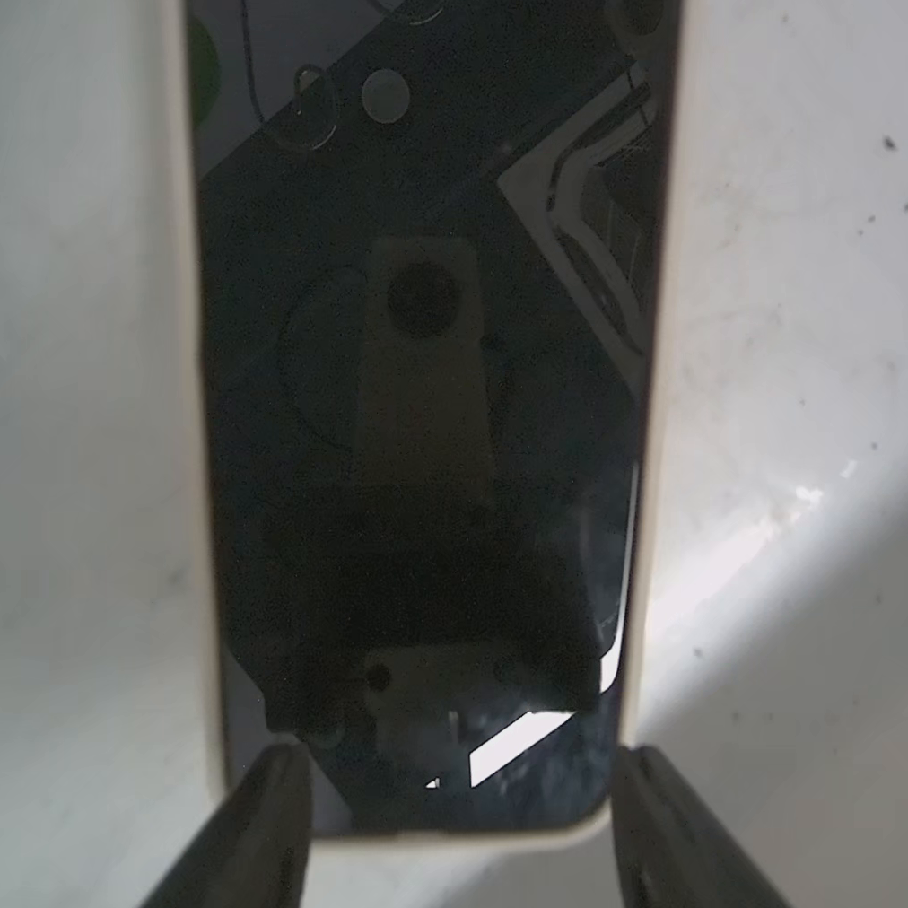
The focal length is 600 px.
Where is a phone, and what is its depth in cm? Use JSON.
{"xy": [432, 37], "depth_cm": 8.9}
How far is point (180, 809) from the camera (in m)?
0.113
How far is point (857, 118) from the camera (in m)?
0.095
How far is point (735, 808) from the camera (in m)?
0.117
